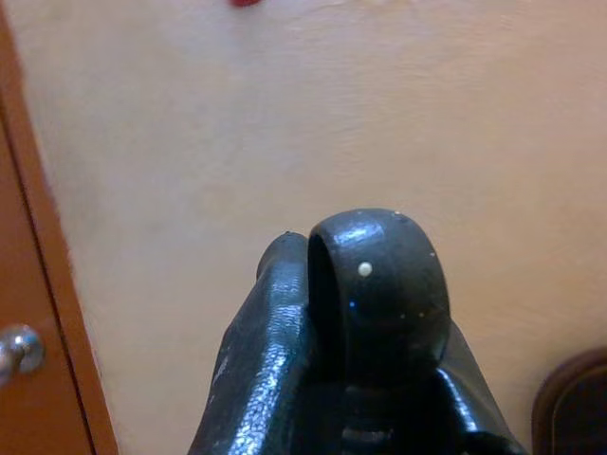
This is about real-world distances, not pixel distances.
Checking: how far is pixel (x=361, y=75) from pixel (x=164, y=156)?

They're about 24.3cm apart.

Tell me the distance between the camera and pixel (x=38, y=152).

Roughly 44.9cm.

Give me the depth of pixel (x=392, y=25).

That's 41.5cm.

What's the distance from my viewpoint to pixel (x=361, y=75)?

Close to 42.2cm.

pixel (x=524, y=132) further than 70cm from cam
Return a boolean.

false

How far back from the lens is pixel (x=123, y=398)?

About 48.9cm.

